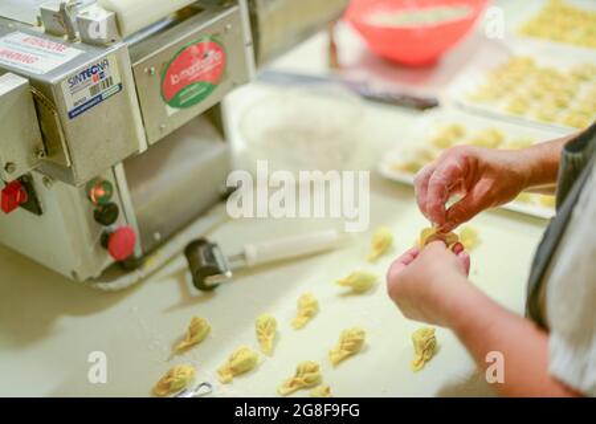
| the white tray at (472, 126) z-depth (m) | 2.15 |
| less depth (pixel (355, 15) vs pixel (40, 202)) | pixel (40, 202) |
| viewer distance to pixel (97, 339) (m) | 1.76 |
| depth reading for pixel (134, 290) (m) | 1.85 |
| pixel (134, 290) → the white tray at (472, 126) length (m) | 0.74 |
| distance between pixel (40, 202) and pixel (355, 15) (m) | 0.96 |
